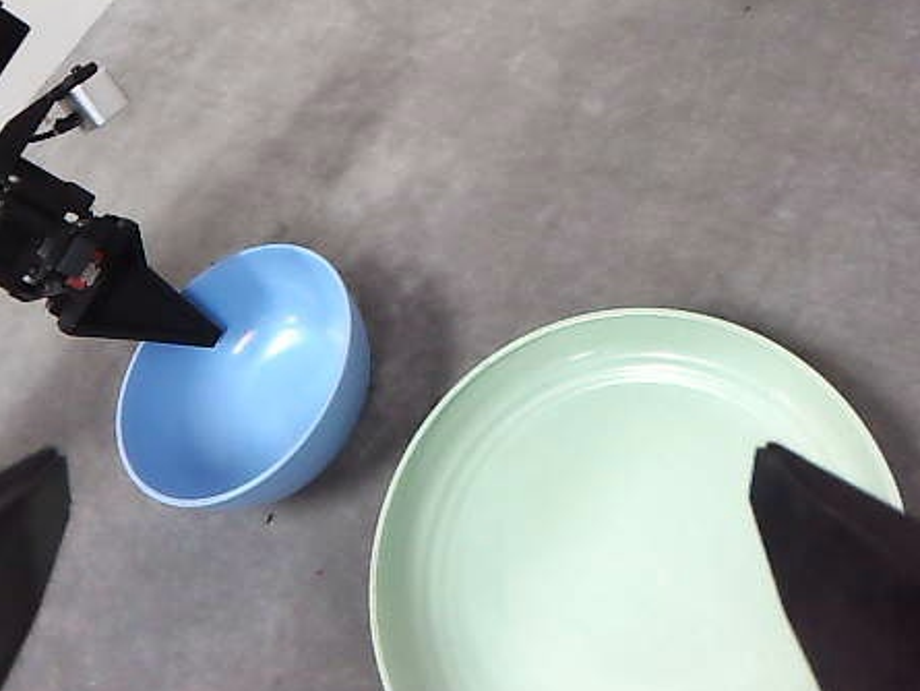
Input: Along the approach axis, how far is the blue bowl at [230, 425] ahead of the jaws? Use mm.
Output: 310 mm
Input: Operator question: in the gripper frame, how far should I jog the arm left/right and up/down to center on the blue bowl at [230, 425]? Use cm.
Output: left 9.2 cm, down 18.4 cm
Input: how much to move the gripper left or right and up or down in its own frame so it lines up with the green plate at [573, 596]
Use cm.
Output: right 6.2 cm, down 18.1 cm
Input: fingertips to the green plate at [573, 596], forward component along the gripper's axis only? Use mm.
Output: 182 mm
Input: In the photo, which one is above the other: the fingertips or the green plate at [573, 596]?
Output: the fingertips
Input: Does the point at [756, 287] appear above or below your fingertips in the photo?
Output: above
